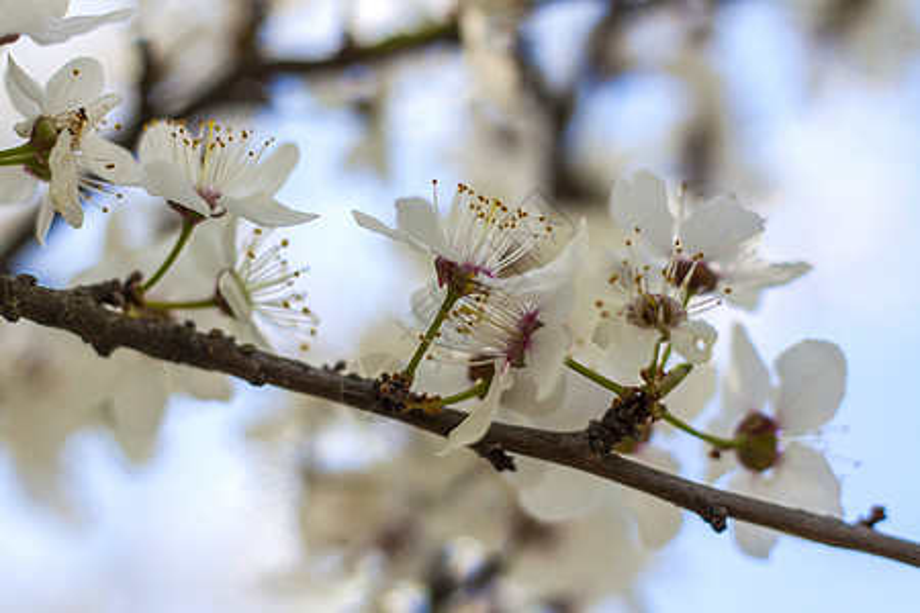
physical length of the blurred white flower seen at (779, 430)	1 in.
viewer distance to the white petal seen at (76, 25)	6 in.
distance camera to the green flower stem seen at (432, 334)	6 in.
